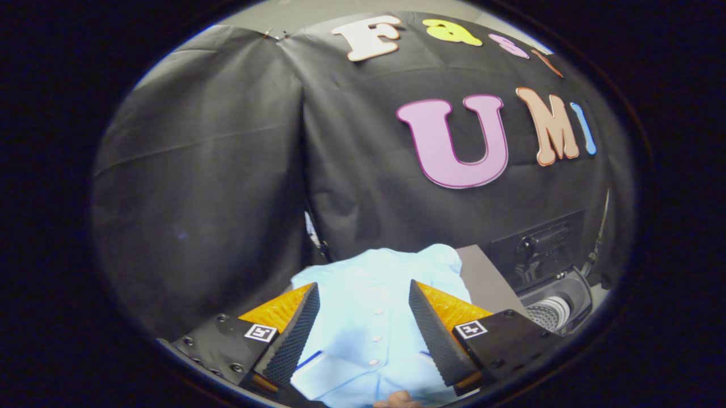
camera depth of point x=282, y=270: 14.8 inches
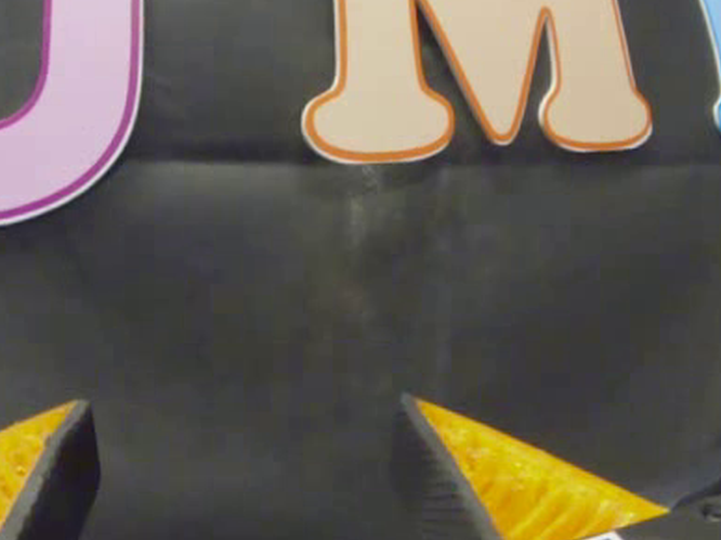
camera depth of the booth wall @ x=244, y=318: 15.7 inches
